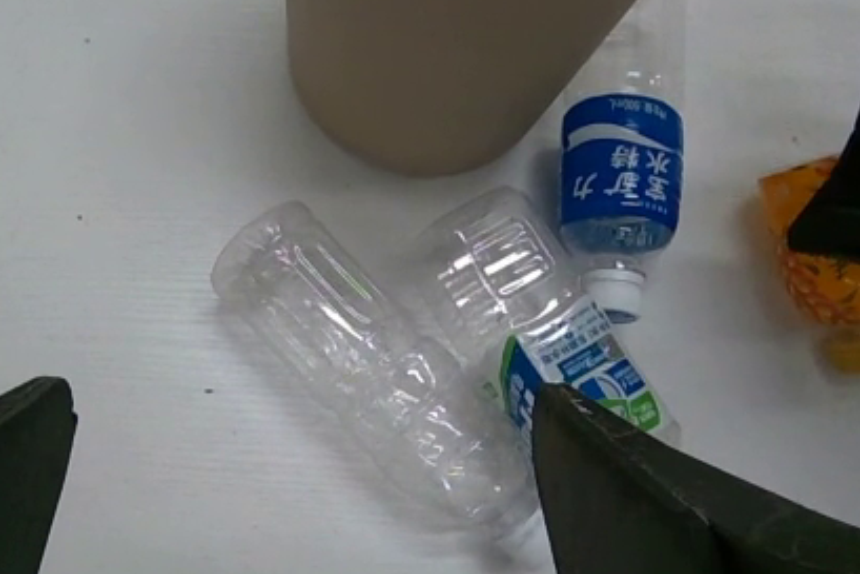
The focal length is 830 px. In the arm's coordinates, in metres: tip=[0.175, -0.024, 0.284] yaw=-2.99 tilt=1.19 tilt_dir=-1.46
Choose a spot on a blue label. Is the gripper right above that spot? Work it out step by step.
Blue label: pixel (621, 139)
Going straight down, the gripper lands at: (256, 503)
Offset right in the picture ≈ 0.178 m
Offset up in the picture ≈ 0.179 m
Picture right, in the arm's axes = (cos(yaw), sin(yaw)) = (cos(-2.99), sin(-2.99)) = (-0.989, -0.151)
Picture up, in the arm's axes = (-sin(yaw), cos(yaw)) = (0.151, -0.989)
Move = offset right × picture right + offset up × picture up = 0.178 × (-0.989, -0.151) + 0.179 × (0.151, -0.989) = (-0.149, -0.204) m
Goal = tip + move = (0.175, -0.024) + (-0.149, -0.204) = (0.026, -0.228) m
Length of the move = √((-0.149)² + (-0.204)²) = 0.253 m
Lined up (within 0.02 m)? 0.253 ≥ 0.02, so no
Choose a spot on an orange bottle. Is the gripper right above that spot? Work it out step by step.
Orange bottle: pixel (858, 299)
Going straight down, the gripper lands at: (256, 503)
Offset right in the picture ≈ 0.305 m
Offset up in the picture ≈ 0.103 m
Picture right, in the arm's axes = (cos(yaw), sin(yaw)) = (cos(-2.99), sin(-2.99)) = (-0.989, -0.151)
Picture up, in the arm's axes = (-sin(yaw), cos(yaw)) = (0.151, -0.989)
Move = offset right × picture right + offset up × picture up = 0.305 × (-0.989, -0.151) + 0.103 × (0.151, -0.989) = (-0.286, -0.148) m
Goal = tip + move = (0.175, -0.024) + (-0.286, -0.148) = (-0.111, -0.172) m
Length of the move = √((-0.286)² + (-0.148)²) = 0.322 m
Lined up (within 0.02 m)? 0.322 ≥ 0.02, so no
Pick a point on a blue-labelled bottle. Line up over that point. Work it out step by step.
Blue-labelled bottle: pixel (621, 181)
Going straight down, the gripper lands at: (256, 503)
Offset right in the picture ≈ 0.177 m
Offset up in the picture ≈ 0.156 m
Picture right, in the arm's axes = (cos(yaw), sin(yaw)) = (cos(-2.99), sin(-2.99)) = (-0.989, -0.151)
Picture up, in the arm's axes = (-sin(yaw), cos(yaw)) = (0.151, -0.989)
Move = offset right × picture right + offset up × picture up = 0.177 × (-0.989, -0.151) + 0.156 × (0.151, -0.989) = (-0.151, -0.181) m
Goal = tip + move = (0.175, -0.024) + (-0.151, -0.181) = (0.024, -0.205) m
Length of the move = √((-0.151)² + (-0.181)²) = 0.236 m
Lined up before the move (within 0.02 m)? 0.236 ≥ 0.02, so no
